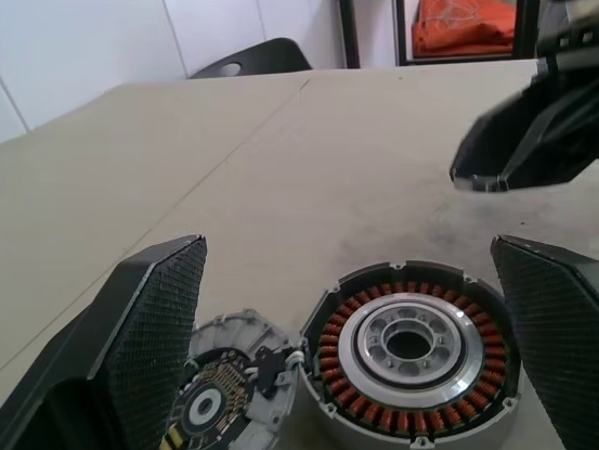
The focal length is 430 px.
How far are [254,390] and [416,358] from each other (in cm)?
6.8

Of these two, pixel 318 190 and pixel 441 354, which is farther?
pixel 318 190

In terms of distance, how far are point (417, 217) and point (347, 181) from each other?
0.07 meters

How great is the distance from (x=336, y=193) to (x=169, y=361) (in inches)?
10.15

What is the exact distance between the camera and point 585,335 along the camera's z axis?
0.07m

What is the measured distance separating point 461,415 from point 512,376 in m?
0.03

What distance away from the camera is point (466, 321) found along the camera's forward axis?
178 millimetres

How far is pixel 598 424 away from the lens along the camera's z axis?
0.214ft

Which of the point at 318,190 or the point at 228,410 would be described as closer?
the point at 228,410

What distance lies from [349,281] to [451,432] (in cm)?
8.1

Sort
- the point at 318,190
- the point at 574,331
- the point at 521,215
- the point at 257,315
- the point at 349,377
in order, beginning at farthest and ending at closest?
the point at 318,190, the point at 521,215, the point at 257,315, the point at 349,377, the point at 574,331

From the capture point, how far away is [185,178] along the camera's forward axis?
1.302 ft

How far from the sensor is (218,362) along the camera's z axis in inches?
7.85

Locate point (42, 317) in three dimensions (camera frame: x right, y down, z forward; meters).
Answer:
(-0.162, 0.058, 0.270)

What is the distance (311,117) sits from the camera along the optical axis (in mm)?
471

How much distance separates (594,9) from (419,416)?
178 millimetres

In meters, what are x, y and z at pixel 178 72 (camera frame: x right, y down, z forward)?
(-0.246, -0.310, 0.853)

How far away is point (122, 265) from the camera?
0.256 ft

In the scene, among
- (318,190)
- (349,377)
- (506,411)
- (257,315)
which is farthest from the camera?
(318,190)

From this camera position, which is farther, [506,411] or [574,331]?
[506,411]

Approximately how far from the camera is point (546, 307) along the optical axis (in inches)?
3.12

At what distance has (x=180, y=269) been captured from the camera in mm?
88

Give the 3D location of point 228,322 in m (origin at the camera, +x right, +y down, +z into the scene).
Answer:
(-0.035, 0.049, 0.213)
